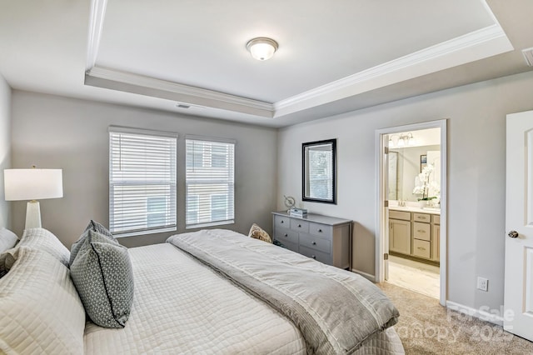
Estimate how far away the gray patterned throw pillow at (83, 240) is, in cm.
176.3
